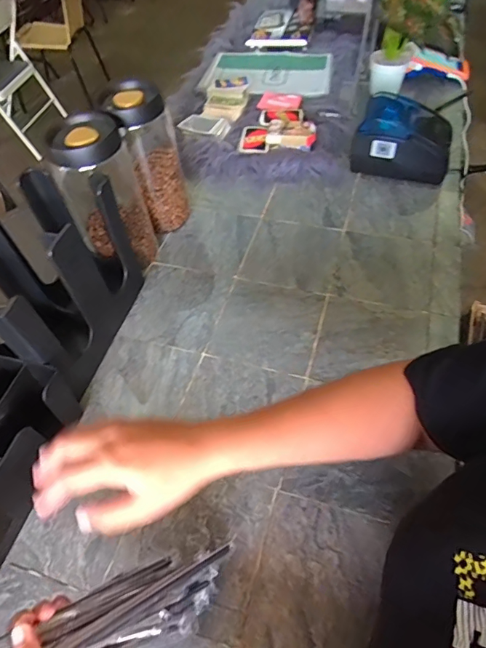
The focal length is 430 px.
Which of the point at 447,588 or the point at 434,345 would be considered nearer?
the point at 447,588

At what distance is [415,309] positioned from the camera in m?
0.64

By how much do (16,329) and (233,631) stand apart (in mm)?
369

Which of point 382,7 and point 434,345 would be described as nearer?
point 434,345

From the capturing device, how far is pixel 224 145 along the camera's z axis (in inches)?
34.91

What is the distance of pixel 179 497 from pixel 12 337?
0.26 metres

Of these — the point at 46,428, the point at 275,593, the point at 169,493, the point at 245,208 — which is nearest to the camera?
the point at 169,493

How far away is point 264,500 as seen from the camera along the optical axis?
0.49 meters

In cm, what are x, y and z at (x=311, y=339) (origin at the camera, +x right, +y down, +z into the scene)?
(9.9, 2.1, 61.8)

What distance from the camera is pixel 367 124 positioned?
0.77 meters

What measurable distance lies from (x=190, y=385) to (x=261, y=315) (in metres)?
0.15

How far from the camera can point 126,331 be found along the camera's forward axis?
654 millimetres

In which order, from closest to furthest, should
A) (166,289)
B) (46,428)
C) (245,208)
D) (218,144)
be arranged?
(46,428) < (166,289) < (245,208) < (218,144)

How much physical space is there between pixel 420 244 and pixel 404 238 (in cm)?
2.8

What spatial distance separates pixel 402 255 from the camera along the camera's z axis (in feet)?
2.29

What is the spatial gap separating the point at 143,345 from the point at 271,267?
0.24 meters

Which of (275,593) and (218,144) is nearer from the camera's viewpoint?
(275,593)

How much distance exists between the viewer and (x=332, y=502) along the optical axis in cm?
48.8

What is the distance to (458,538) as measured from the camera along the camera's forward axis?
0.862 feet

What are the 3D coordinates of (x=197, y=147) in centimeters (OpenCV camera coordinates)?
(-9.4, -36.6, 88.2)

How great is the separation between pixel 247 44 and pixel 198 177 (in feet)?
1.92

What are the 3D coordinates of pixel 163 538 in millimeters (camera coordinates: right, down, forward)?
(-86, 233, 482)

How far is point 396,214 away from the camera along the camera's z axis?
76.5cm
